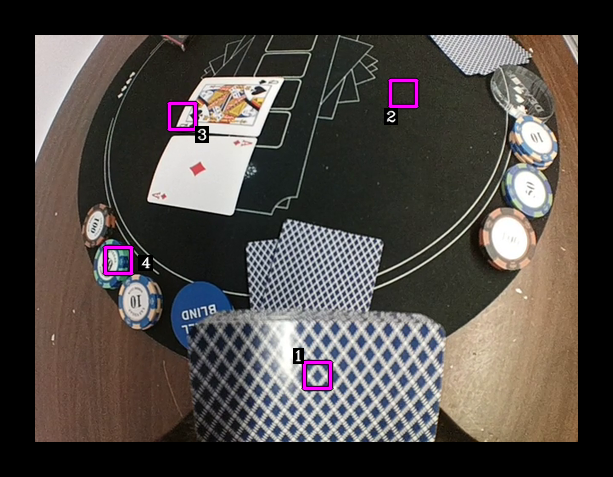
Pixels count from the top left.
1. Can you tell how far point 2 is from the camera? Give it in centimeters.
Looks like 18.8 centimeters.
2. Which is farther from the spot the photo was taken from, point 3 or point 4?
Looks like point 3.
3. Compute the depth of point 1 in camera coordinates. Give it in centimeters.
5.2 centimeters from the camera.
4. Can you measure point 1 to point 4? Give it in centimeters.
Best guess: 20.5 centimeters.
